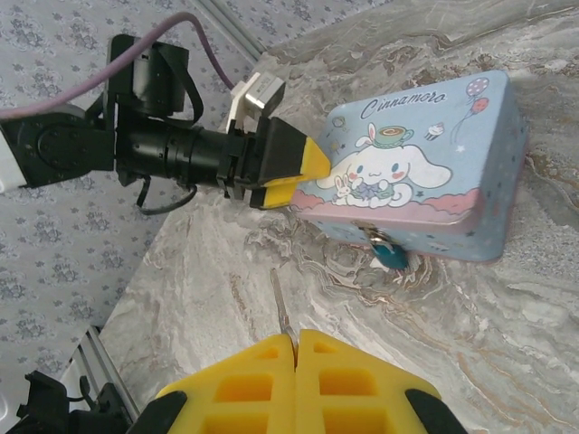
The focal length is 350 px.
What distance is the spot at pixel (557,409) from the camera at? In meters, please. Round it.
That's 0.21 meters.
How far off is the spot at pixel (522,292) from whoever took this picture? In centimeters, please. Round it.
The depth is 25 centimeters.
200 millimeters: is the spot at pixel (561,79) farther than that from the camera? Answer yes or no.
Yes
